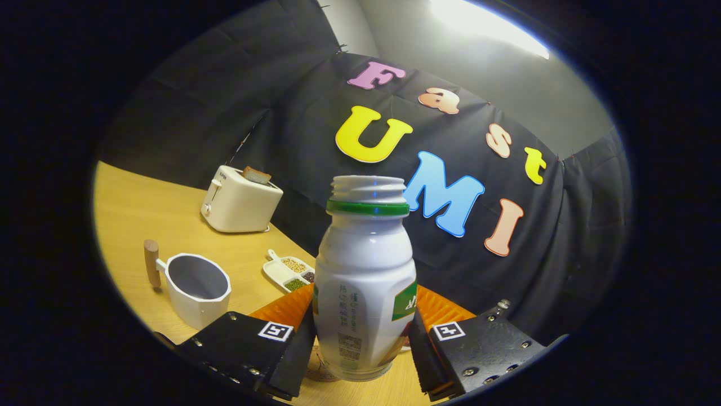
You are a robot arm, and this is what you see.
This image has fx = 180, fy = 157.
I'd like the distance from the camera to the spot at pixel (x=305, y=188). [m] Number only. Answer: 0.721
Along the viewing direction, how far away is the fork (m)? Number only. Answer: Not in view.
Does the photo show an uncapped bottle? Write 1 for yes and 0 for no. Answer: 1
